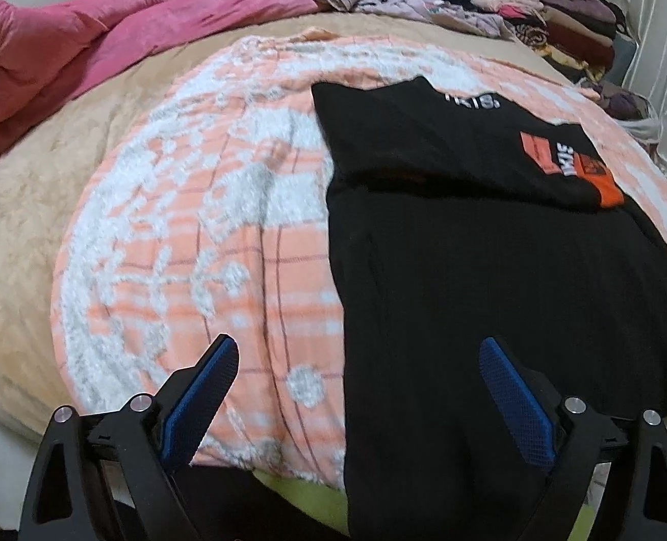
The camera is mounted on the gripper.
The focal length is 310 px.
If I'm looking through this camera, how far away is the point at (169, 338)? Report lengths in cm.
Answer:
About 17.3 cm from the camera.
Which sits closer to the camera, the point at (566, 324) or the point at (131, 58), in this frame?
Answer:
the point at (566, 324)
Check whether the distance from the camera to the point at (262, 293) exceeds 30 cm.
Answer:
No
Is the point at (374, 410) farther from the camera than the point at (467, 25), or is it the other way around?
Answer:
The point at (467, 25), by depth.
I want to know how far the point at (550, 269) is from the camera. Report lengths in cm.
Answer:
The depth is 20.1 cm.
If you stretched a string from the point at (467, 25) straight to the point at (566, 324), how long would it be? Report lengths in cm.
Answer:
Approximately 101.1 cm.
